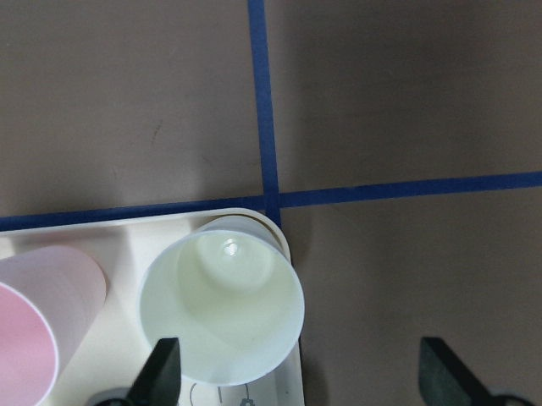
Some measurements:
How much reach is still needed along the approach axis to get level with the cup located at column 52, row 285 in millimeters? -> ~42 mm.
Do I correct left or right to get aligned with the cup located at column 52, row 285? -> Left.
Please tell me if, in the camera image, the end effector must shift up or down to be aimed at the cup located at column 52, row 285. -> Up.
